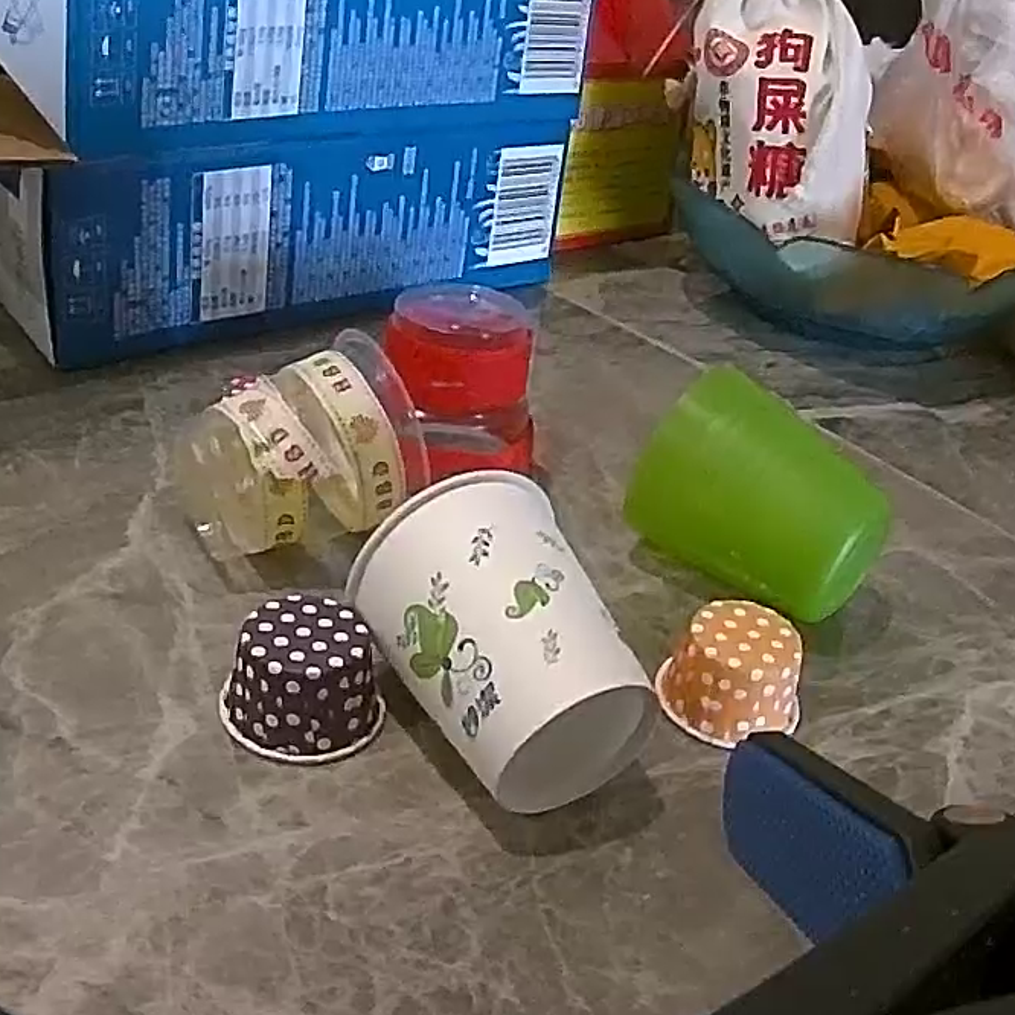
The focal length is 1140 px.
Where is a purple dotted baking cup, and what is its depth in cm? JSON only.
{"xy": [299, 697], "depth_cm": 31.9}
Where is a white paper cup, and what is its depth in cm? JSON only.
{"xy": [470, 587], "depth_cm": 31.0}
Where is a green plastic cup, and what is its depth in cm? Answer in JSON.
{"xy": [739, 483], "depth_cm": 38.2}
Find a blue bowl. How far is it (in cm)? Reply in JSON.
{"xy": [858, 299], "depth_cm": 57.7}
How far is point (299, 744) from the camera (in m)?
0.33
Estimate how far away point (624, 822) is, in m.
0.31
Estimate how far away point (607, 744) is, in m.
0.30
